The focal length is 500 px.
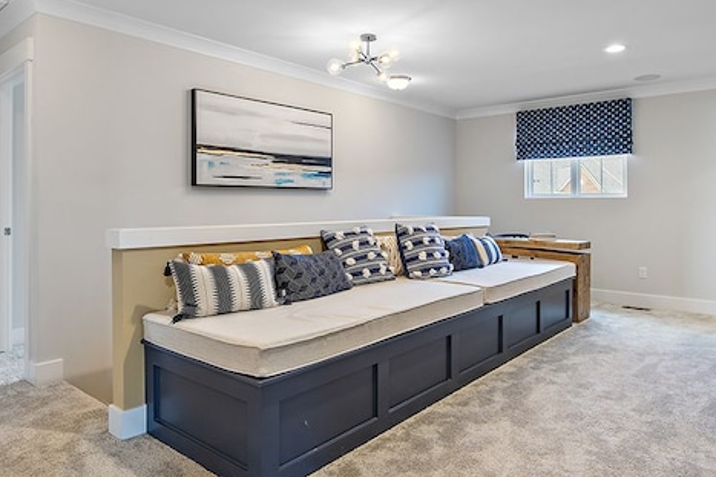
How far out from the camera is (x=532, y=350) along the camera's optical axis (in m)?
3.90

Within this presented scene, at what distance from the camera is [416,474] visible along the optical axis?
2.15m

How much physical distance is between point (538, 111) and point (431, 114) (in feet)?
4.42

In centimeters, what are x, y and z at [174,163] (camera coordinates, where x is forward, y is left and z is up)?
(384, 141, 58)

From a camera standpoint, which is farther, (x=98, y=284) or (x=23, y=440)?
(x=98, y=284)

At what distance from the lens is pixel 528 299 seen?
12.6ft

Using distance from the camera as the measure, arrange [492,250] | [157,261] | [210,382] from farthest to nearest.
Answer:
1. [492,250]
2. [157,261]
3. [210,382]

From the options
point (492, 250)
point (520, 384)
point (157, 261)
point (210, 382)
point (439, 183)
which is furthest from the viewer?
point (439, 183)

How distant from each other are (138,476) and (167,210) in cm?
212

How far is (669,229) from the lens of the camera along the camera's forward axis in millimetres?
5329

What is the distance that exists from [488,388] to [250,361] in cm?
173

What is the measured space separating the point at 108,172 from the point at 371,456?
2.57 meters

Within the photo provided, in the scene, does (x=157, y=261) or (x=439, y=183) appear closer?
(x=157, y=261)

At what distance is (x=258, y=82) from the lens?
4419 millimetres

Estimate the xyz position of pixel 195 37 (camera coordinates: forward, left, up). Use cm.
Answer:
(386, 127, 158)

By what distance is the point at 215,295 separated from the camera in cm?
249

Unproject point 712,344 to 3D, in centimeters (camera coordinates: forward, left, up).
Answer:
(404, -287, -85)

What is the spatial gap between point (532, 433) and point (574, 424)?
27 cm

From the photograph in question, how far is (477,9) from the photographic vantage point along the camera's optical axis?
3.27 metres

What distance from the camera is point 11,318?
405cm

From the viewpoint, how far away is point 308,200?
194 inches

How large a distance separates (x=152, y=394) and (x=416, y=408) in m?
1.35

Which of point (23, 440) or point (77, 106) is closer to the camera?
point (23, 440)
